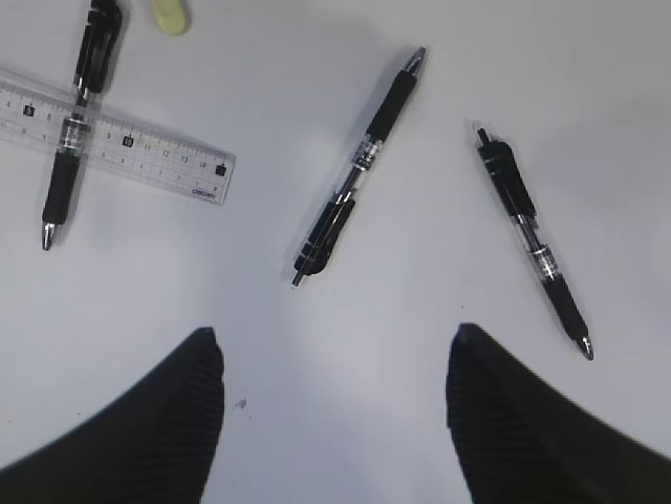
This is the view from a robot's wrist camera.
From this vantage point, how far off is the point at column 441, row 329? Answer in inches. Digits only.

11.9

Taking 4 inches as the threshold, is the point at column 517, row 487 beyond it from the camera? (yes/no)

No.

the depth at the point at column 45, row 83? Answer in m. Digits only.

0.280

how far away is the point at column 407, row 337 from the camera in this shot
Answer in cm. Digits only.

30.2

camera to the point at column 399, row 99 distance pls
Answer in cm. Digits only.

27.7

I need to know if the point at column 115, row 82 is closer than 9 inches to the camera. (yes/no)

No.

